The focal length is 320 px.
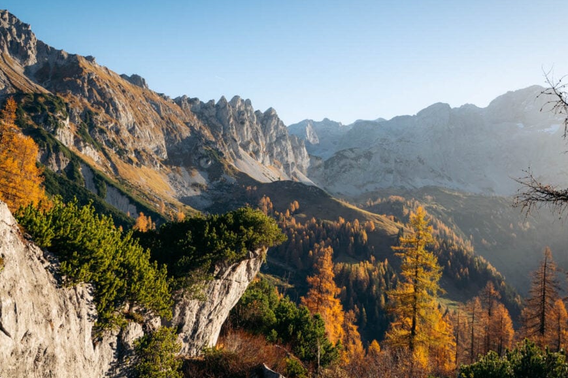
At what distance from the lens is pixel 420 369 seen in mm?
14877

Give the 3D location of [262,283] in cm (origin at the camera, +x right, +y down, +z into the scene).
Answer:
(-206, 910, 3007)

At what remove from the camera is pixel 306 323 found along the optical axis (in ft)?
73.0

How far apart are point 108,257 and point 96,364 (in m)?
3.57

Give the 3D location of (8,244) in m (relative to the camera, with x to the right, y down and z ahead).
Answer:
(-7.06, 1.45, 8.12)

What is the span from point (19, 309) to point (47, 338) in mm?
1316

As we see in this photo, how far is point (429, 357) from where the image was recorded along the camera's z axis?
148ft

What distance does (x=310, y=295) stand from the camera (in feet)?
146

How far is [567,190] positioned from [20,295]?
520 inches

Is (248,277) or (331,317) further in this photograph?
(331,317)

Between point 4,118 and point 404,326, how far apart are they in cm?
4476

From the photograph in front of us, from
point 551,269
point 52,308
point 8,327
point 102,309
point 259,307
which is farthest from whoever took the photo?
point 551,269

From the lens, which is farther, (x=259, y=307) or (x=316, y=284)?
(x=316, y=284)

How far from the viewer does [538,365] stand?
8413 millimetres

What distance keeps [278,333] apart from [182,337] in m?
8.43

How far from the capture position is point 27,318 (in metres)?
8.07

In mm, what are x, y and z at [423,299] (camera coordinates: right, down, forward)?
(10607, 8390, 23676)

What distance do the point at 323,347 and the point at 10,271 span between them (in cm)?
1889

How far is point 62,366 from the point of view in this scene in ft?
29.4

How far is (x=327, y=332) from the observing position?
99.6 feet

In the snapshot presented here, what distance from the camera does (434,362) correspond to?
3968 centimetres

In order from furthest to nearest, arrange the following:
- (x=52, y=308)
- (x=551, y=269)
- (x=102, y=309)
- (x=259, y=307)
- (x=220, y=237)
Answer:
(x=551, y=269) → (x=259, y=307) → (x=220, y=237) → (x=102, y=309) → (x=52, y=308)
